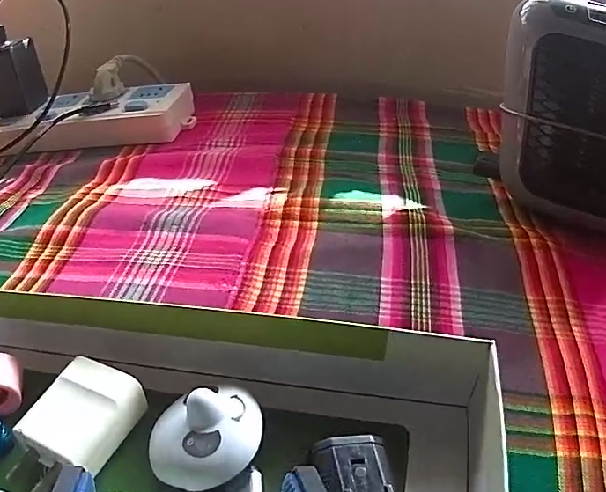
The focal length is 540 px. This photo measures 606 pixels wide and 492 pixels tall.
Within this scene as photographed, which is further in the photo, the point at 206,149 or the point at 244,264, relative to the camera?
the point at 206,149

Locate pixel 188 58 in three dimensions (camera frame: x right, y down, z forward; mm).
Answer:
(-109, -197, 529)

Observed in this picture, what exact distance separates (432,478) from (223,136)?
0.309 metres

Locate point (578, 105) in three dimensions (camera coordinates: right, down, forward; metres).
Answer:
(0.158, -0.084, 0.273)

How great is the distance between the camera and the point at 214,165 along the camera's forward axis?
370 millimetres

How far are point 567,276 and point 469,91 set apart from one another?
269 mm

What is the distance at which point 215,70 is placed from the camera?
53.0 cm

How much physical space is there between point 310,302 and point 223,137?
205mm

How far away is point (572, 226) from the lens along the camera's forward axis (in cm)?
31.2

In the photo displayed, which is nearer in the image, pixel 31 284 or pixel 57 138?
pixel 31 284

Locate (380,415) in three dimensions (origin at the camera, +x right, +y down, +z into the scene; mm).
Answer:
(31, 62, 194)

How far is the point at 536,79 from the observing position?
277 millimetres

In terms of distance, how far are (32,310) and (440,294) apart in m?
0.187

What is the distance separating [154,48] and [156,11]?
0.135 ft

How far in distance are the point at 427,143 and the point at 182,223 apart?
20.1cm

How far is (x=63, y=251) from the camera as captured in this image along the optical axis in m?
0.288

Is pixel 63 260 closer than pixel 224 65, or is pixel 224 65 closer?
pixel 63 260

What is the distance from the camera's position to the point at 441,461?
0.178 meters

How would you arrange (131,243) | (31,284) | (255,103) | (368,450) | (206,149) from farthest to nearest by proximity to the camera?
(255,103), (206,149), (131,243), (31,284), (368,450)

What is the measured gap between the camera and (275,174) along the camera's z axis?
35.7 centimetres

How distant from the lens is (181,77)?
1.771 feet

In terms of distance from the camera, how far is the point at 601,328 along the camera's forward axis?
239 millimetres

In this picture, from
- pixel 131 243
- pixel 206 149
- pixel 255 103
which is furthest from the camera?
pixel 255 103
